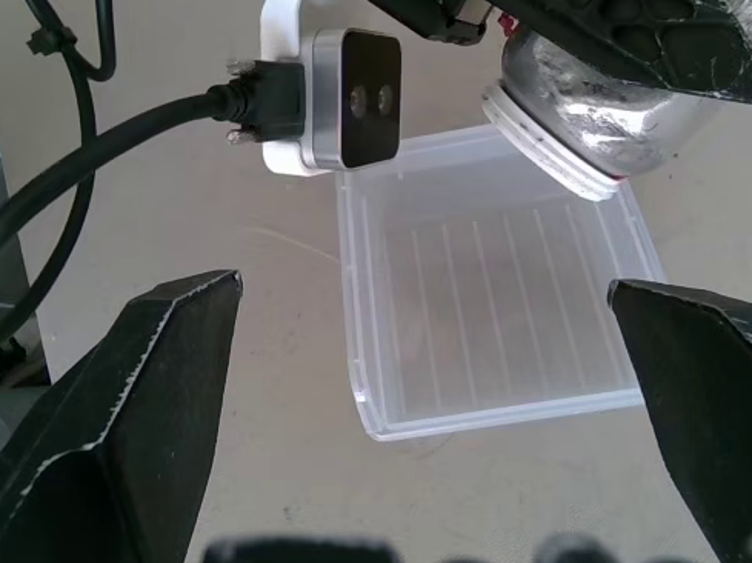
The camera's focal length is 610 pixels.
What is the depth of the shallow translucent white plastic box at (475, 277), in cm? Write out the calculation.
Physical size ~ 12.7 cm
Edge pixels: (344, 297), (656, 252)
Size in pixels = sqrt((656 - 344)**2 + (297 - 252)**2) = 315 px
Depth = focal length * physical size / size in pixels = 610 * 12.7 / 315 = 24.6 cm
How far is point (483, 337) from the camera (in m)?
0.24
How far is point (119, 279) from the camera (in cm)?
29.0
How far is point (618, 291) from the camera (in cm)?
10.3
